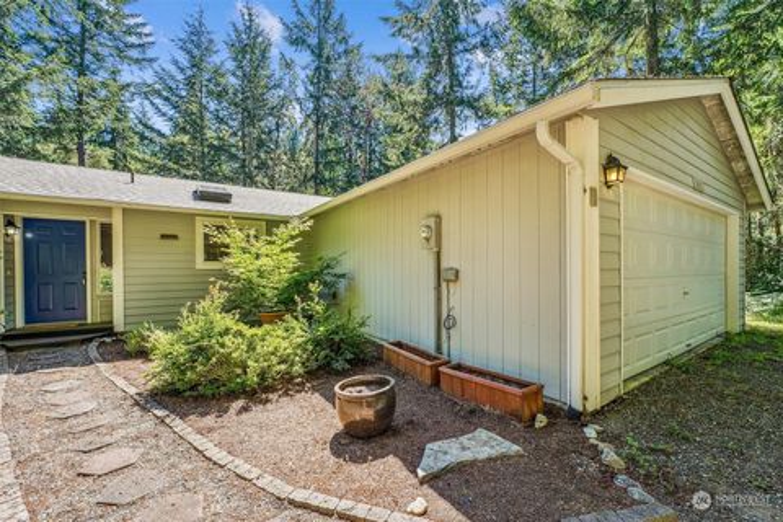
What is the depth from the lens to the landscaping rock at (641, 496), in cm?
207.8
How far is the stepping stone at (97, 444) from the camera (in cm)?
284.8
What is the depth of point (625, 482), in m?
2.211
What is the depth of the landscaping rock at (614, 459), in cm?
242.1
